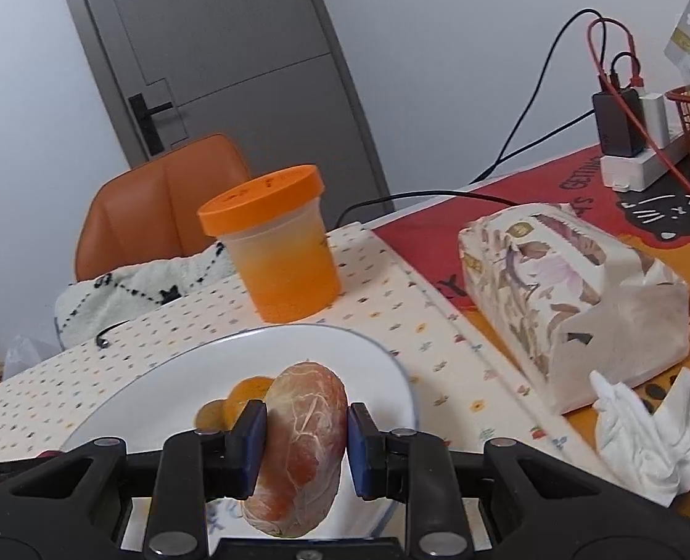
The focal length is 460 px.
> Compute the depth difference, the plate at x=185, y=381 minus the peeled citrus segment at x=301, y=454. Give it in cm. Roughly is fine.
16 cm
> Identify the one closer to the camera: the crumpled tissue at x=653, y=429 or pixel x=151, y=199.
the crumpled tissue at x=653, y=429
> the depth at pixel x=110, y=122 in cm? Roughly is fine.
143 cm
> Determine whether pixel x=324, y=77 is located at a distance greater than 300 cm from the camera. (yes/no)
no
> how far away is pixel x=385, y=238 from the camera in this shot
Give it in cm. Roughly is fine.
47 cm
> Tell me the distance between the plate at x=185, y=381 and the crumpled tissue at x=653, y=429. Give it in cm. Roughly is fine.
25 cm
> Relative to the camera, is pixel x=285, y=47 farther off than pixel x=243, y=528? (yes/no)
yes
